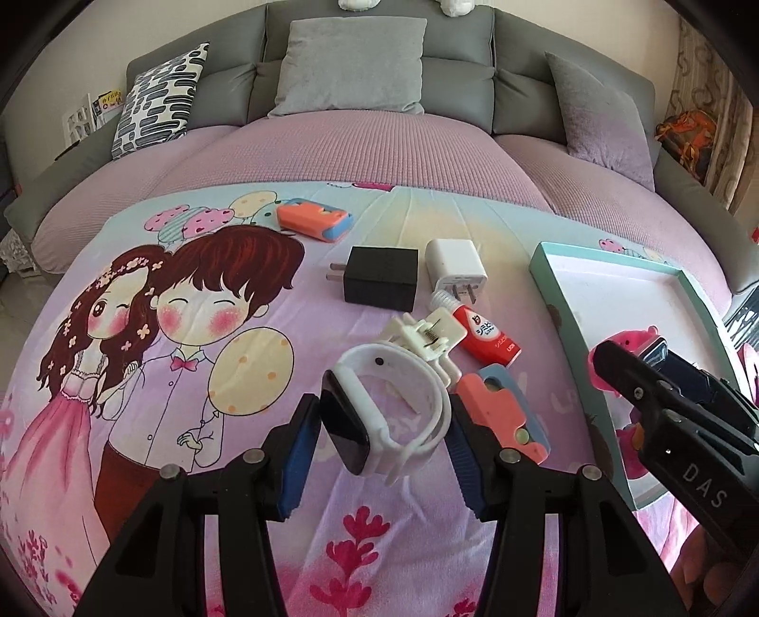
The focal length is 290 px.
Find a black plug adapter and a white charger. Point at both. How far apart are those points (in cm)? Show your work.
Black plug adapter: at (378, 277), depth ~ 19.6 cm
White charger: at (454, 266), depth ~ 21.2 cm
Difference in the image plane ~ 5.9 cm
Depth difference = 21.2 - 19.6 = 1.6 cm
Straight-line distance = sqrt(difference in the image plane**2 + depth difference**2) = sqrt(5.9**2 + 1.6**2) = 6.1 cm
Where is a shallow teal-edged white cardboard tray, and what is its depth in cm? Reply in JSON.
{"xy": [599, 294], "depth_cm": 23.2}
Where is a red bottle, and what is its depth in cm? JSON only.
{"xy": [486, 341], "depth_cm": 18.1}
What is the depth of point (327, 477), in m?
0.143
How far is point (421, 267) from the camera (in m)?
0.241
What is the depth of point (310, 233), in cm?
25.5
